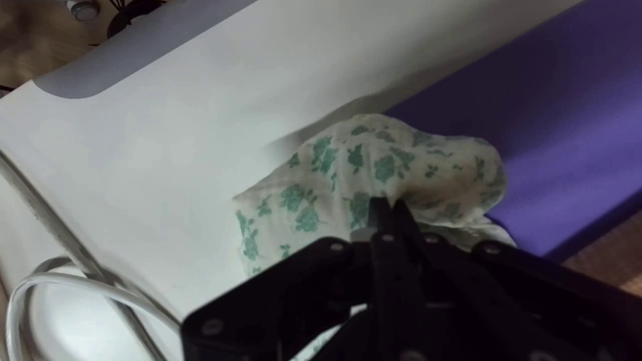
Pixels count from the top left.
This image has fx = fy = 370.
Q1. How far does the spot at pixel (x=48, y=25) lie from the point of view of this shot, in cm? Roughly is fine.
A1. Around 107 cm.

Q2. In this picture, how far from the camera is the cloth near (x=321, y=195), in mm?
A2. Around 185 mm.

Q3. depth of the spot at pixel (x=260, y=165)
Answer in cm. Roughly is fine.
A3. Around 26 cm.

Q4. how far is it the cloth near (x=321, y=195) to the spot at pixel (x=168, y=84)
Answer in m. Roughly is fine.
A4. Around 0.16 m.

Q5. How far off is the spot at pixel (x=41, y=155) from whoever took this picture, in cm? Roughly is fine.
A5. Around 30 cm.

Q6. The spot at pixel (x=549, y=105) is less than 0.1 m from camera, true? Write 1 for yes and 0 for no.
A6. 0

